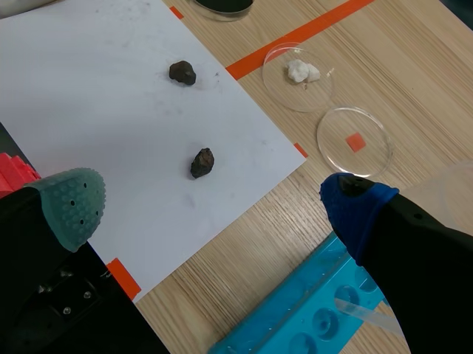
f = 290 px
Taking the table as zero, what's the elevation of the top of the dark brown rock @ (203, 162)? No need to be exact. around 0.02 m
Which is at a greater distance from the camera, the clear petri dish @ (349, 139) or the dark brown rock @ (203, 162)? the clear petri dish
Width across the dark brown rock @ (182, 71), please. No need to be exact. around 0.03 m
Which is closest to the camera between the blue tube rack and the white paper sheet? the blue tube rack
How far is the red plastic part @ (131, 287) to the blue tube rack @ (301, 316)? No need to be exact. around 0.14 m
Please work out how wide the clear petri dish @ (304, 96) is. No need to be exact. around 0.09 m
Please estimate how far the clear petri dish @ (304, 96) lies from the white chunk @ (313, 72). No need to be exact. around 0.03 m
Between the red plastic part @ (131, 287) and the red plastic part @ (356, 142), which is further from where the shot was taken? the red plastic part @ (356, 142)
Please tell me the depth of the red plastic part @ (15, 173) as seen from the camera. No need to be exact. around 0.21 m
